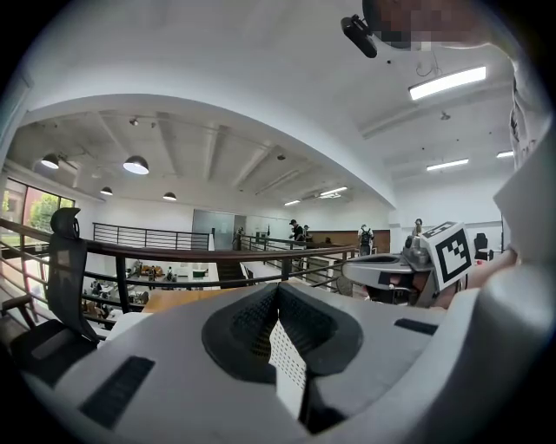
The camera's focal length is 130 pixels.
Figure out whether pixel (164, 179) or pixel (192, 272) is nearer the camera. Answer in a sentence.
Pixel (192, 272) and pixel (164, 179) differ in depth, and the closer of them is pixel (164, 179).
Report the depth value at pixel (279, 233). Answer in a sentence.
The distance from the camera to pixel (279, 233) is 6.70 m.
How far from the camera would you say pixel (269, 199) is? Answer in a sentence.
Pixel (269, 199) lies at roughly 6.75 m from the camera.
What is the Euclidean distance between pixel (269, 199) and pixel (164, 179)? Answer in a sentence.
Measured in 3D, the distance from pixel (269, 199) to pixel (164, 179) is 5.25 m.
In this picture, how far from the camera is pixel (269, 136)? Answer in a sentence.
The estimated depth of pixel (269, 136) from the camera is 1.24 m.
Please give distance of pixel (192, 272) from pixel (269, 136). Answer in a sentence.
Pixel (192, 272) and pixel (269, 136) are 7.05 m apart.
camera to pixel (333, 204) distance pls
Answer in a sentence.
In camera coordinates, pixel (333, 204) has a depth of 5.85 m.
